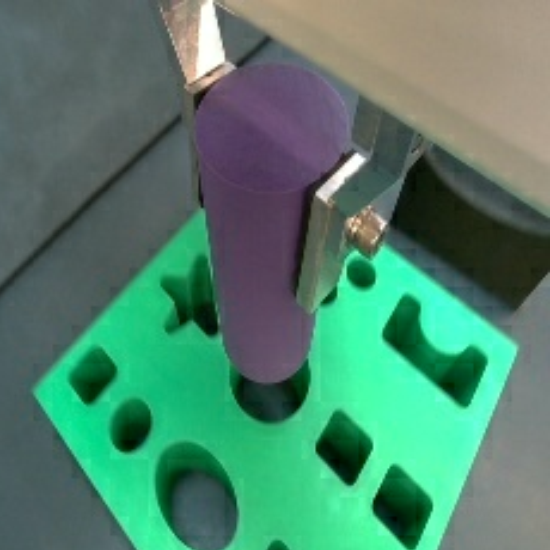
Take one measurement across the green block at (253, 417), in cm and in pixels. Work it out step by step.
Actual size: about 24.8 cm
Opposite edges: (75, 345), (456, 499)
Apparent size = sqrt((456 - 75)^2 + (499 - 345)^2) = 411 px
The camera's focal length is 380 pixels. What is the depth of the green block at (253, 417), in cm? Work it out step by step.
Depth = focal length * actual size / apparent size = 380 * 24.8 / 411 = 22.9 cm
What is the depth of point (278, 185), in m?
0.107
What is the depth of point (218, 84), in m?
0.129
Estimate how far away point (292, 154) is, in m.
0.113
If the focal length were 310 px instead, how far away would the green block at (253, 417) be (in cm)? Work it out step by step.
Depth = focal length * actual size / apparent size = 310 * 24.8 / 411 = 18.7 cm
